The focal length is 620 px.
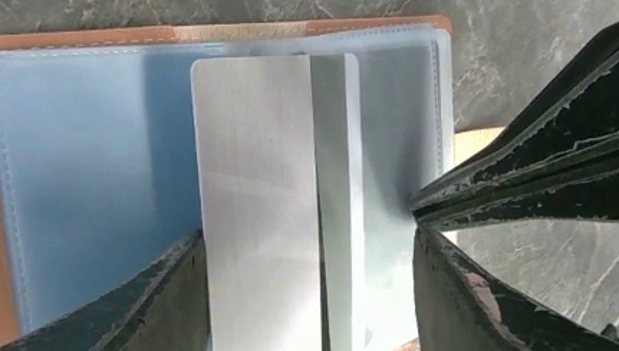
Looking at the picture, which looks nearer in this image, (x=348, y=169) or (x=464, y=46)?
(x=348, y=169)

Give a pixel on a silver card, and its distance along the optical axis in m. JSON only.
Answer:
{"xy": [253, 236], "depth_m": 0.153}

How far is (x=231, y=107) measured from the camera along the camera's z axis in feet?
0.474

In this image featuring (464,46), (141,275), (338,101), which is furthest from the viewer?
(464,46)

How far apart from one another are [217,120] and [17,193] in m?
0.045

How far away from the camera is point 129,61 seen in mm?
143

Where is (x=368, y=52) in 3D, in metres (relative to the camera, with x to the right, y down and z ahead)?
(0.016, -0.034, 0.172)

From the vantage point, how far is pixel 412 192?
0.186m

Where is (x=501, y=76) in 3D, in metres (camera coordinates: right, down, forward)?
(0.073, -0.037, 0.235)

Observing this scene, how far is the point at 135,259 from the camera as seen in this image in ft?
0.489

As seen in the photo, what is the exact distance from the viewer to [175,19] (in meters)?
0.151

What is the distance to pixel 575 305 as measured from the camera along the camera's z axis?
29.1 centimetres

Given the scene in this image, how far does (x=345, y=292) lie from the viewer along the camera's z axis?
176 mm

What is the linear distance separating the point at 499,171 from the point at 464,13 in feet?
0.289

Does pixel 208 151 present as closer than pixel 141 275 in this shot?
No

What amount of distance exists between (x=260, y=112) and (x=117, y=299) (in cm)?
6.4

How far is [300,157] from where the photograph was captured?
15.9 centimetres
